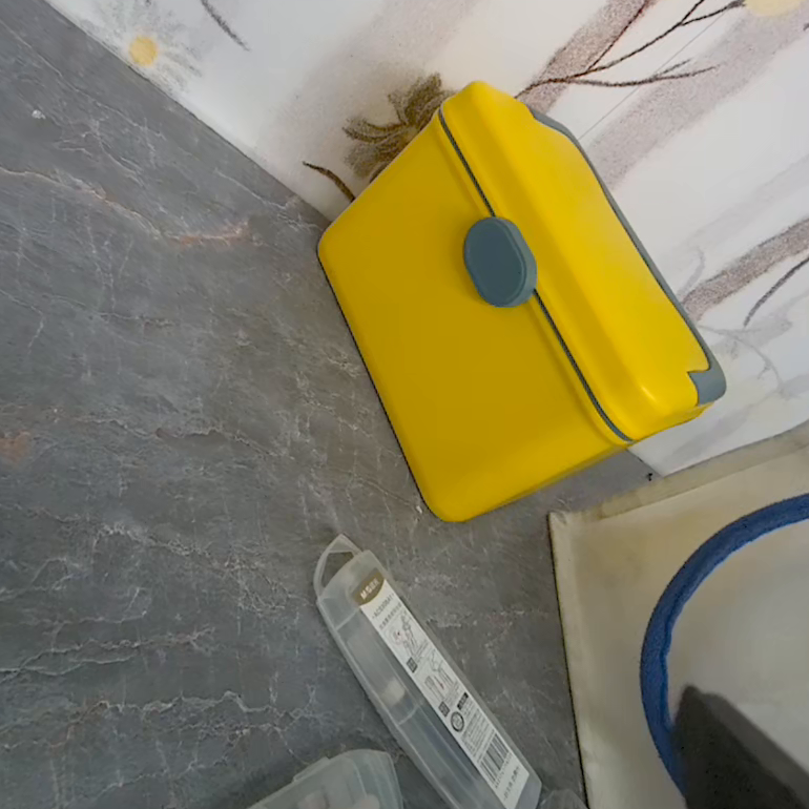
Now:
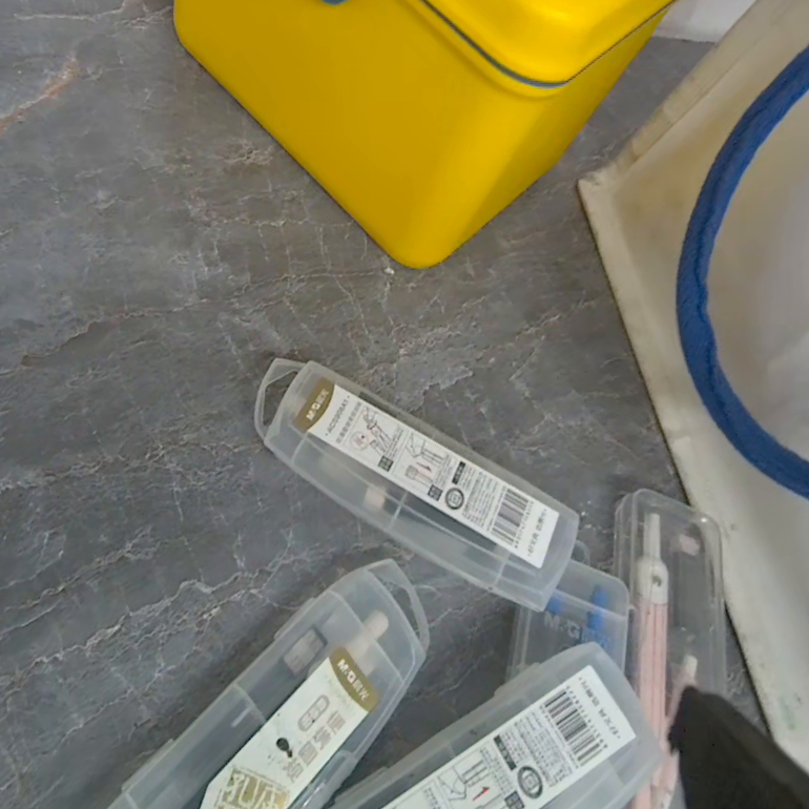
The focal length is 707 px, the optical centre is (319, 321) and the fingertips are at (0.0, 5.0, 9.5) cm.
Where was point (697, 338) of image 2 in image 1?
[655, 677]
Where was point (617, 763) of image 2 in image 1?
out of view
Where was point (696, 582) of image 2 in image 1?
out of view
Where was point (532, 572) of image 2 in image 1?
out of view
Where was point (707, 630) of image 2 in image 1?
out of view
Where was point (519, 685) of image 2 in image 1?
out of view
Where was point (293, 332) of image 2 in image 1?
[347, 520]
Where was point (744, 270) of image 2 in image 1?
[693, 640]
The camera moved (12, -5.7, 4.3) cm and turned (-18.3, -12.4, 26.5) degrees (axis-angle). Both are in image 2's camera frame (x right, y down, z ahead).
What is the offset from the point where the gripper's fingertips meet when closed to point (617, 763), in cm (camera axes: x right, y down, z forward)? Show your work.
In image 1: out of view, so can't triangulate
Estimated depth ≈ 22.8 cm
Right of the camera ≈ 9.6 cm
Down from the camera ≈ 13.4 cm
Offset = (right, down, depth) − fingertips = (9.6, 13.4, 22.8) − (0.0, 5.0, 9.5) = (9.6, 8.4, 13.3) cm
Is that point where the fingertips would close? no
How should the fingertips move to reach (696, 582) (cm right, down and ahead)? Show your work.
In image 1: out of view, so can't triangulate
Estimated depth ≈ 29.9 cm
Right of the camera ≈ 15.9 cm
Down from the camera ≈ 10.4 cm
Offset = (right, down, depth) − fingertips = (15.9, 10.4, 29.9) − (0.0, 5.0, 9.5) = (15.9, 5.4, 20.4) cm
Is that point where the fingertips would close? no
